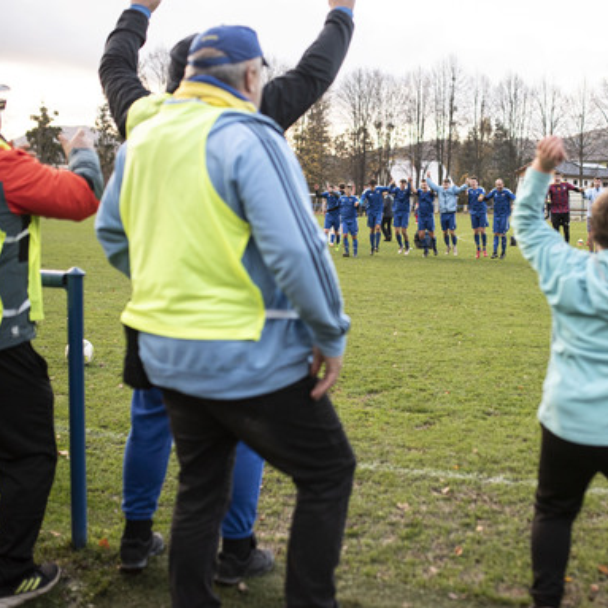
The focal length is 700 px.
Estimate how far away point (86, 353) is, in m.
7.088
